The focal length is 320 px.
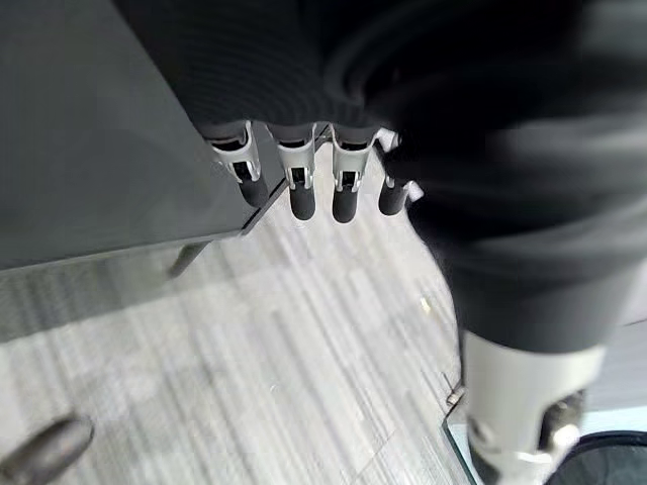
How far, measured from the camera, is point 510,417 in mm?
89

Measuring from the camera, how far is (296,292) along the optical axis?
865 mm

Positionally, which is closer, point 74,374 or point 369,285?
point 74,374

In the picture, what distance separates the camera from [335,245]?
1053mm

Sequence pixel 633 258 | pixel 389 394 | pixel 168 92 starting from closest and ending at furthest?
1. pixel 633 258
2. pixel 168 92
3. pixel 389 394

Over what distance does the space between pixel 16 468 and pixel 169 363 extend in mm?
233

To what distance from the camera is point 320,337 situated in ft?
2.772

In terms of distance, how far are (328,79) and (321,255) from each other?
0.924m

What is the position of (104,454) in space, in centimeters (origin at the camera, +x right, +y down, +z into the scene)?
(-34.6, 29.5, 48.7)

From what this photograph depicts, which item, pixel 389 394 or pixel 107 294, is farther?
pixel 389 394

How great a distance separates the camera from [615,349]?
83.7 cm

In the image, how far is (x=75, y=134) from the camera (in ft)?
0.855

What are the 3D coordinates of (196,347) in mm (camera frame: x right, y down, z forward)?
(-268, 171, 638)

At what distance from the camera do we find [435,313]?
1220 mm

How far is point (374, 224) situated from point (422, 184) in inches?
47.64

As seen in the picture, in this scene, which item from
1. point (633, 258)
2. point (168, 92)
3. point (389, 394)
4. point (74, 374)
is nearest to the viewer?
point (633, 258)

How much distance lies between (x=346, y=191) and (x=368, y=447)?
31.37 inches

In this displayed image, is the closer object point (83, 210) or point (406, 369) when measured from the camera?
point (83, 210)

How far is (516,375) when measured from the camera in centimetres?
8.3

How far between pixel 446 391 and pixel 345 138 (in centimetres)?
111.2

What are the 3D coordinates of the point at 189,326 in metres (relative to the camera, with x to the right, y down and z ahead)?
(-0.287, 0.133, 0.649)

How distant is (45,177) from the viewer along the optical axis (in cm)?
28.3

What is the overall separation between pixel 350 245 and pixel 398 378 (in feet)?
1.495
